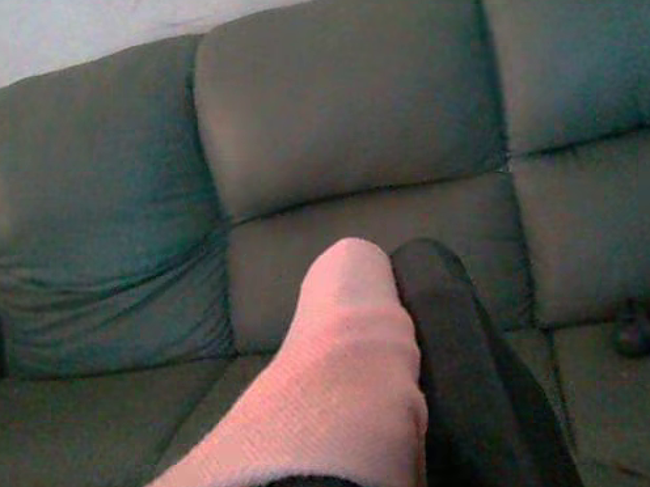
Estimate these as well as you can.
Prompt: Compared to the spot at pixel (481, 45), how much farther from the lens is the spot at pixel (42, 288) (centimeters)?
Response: 21.3 cm

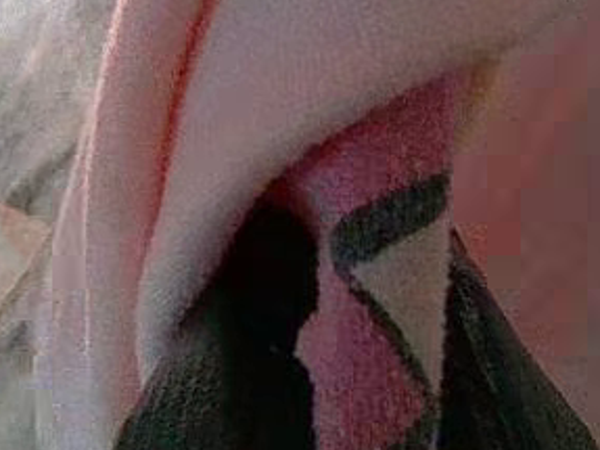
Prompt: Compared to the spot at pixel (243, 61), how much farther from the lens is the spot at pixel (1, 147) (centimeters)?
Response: 75.5 cm

